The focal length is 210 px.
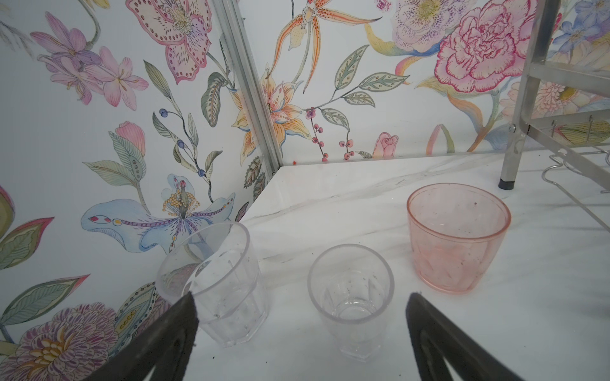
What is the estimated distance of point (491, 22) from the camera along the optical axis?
0.340m

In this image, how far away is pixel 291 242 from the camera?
31.3 cm

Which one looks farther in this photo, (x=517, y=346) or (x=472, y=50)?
(x=472, y=50)

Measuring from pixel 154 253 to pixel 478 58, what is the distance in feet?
1.948

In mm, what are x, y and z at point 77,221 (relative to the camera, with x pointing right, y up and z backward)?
(-244, -37, -233)

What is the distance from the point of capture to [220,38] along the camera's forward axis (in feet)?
1.404

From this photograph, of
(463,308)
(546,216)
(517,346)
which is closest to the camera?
(517,346)

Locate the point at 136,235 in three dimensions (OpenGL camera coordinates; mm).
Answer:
(-221, -63, -286)

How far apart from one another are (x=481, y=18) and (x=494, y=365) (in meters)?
0.470

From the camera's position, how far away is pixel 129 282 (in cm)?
27.7

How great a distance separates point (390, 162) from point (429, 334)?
387 millimetres

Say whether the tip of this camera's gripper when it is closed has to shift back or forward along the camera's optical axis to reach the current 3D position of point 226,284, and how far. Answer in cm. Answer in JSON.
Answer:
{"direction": "forward", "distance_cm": 7.7}

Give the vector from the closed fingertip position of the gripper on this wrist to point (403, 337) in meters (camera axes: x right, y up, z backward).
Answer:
(0.090, -0.074, -0.093)

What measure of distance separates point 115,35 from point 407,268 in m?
0.438

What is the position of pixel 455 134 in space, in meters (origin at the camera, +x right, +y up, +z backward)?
(0.306, 0.094, -0.426)

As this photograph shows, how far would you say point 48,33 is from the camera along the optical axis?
0.215m

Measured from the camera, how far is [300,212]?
36.4 centimetres

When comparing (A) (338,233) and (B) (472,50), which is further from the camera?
(B) (472,50)

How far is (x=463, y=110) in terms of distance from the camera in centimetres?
40.4

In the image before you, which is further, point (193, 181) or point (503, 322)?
point (193, 181)

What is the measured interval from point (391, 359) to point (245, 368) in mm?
128

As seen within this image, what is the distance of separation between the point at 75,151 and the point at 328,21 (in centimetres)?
42.4

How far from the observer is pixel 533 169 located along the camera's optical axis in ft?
1.040

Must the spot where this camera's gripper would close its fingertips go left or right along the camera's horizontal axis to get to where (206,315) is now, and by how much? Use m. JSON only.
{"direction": "left", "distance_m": 0.078}

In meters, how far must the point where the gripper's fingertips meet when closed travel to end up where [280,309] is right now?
0.161

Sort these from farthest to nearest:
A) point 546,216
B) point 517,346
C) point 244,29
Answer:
point 244,29 > point 546,216 > point 517,346

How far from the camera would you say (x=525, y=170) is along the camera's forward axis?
0.321 m
